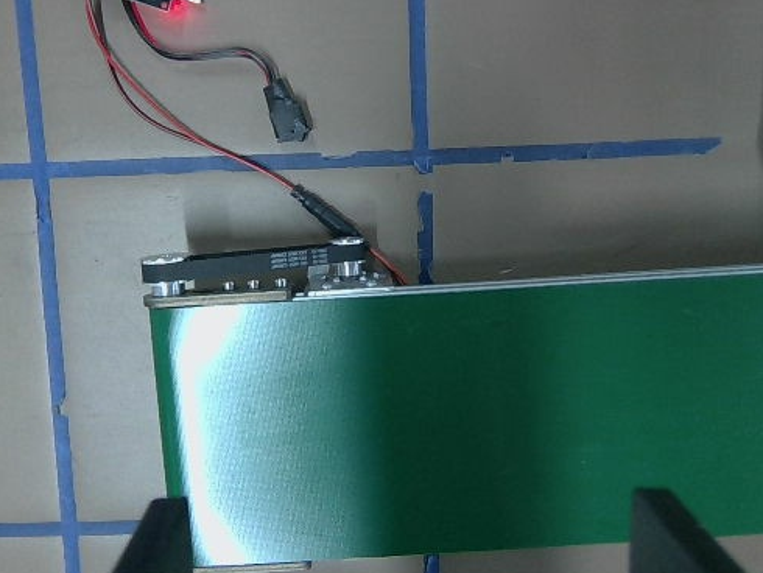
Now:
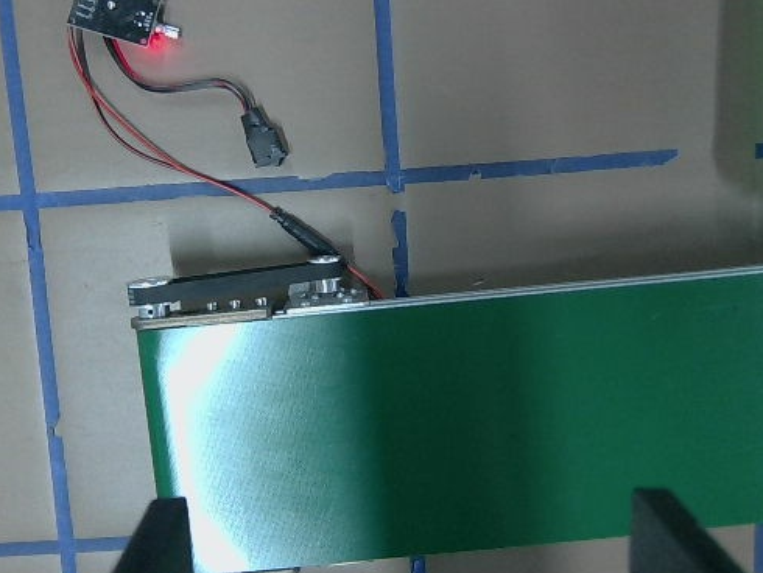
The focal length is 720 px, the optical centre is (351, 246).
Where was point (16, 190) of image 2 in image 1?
[26, 158]
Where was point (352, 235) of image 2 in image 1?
[376, 217]
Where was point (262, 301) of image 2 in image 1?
[281, 282]
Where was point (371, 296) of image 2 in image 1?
[395, 281]
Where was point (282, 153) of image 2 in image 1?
[306, 128]
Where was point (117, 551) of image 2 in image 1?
[121, 538]
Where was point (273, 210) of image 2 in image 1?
[294, 188]
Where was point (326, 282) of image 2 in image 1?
[348, 265]
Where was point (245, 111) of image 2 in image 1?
[268, 83]
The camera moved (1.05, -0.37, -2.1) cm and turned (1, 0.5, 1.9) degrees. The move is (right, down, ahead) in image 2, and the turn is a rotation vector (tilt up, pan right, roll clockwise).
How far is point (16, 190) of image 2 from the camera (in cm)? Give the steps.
Match in image 1: (26, 158)
Lens distortion: small
Without the rotation = (26, 158) rotated by (-1, -0.5, -1.9) degrees = (16, 181)
Parallax in y = 181 - 190 = -9 px, too small to triangulate
Depth by eye: about 47.4 cm
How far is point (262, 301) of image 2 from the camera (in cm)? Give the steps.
Match in image 1: (281, 282)
Lens distortion: small
Without the rotation = (281, 282) rotated by (-1, -0.5, -1.9) degrees = (276, 297)
Parallax in x = 276 - 262 = 14 px
Pixels from centre = 276 - 351 = -75 px
Depth = (focal length * move right - pixels from centre * move ahead) / parallax = (720 * 1.05 - (-75) * (-2.1)) / 14 = (756 - 157.5) / 14 = 598.5 / 14 = 42.8 cm
